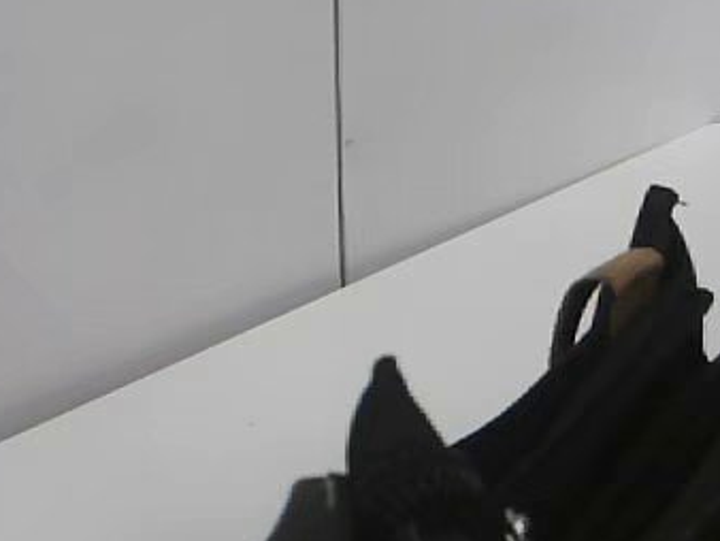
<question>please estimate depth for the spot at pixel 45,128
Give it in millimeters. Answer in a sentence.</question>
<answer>The estimated depth of the spot at pixel 45,128 from the camera is 510 millimeters.</answer>
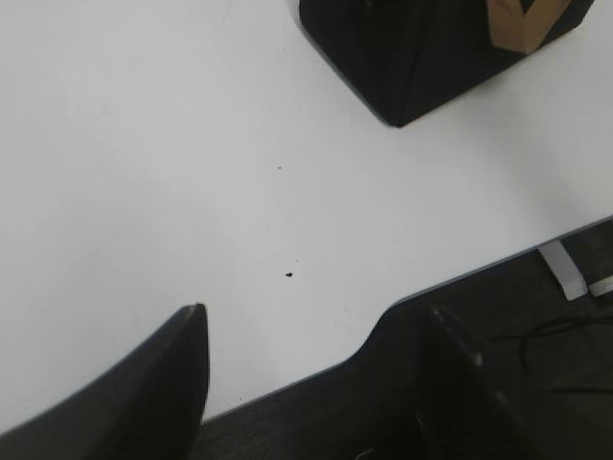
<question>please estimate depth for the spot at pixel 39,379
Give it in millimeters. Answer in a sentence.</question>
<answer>The estimated depth of the spot at pixel 39,379 from the camera is 319 millimeters.</answer>
